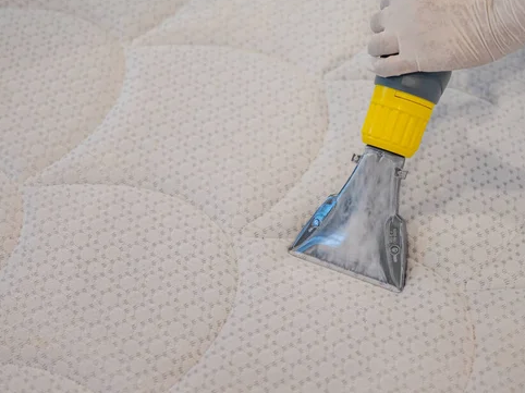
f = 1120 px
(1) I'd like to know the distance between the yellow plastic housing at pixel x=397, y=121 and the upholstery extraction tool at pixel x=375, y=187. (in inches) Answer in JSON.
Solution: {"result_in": 2.6}
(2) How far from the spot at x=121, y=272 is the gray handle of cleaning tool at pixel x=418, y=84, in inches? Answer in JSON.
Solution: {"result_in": 12.7}
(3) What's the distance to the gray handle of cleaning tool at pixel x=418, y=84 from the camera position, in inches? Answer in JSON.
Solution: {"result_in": 40.0}
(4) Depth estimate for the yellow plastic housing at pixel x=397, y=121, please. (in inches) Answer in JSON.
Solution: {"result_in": 39.7}
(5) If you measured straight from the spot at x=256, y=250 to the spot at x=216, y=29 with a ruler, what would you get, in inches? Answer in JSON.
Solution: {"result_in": 11.2}
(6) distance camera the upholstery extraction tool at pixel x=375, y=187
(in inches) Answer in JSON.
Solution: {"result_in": 40.8}
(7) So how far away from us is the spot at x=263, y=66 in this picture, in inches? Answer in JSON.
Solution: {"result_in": 46.0}
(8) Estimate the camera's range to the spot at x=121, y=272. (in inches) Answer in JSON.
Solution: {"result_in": 40.5}
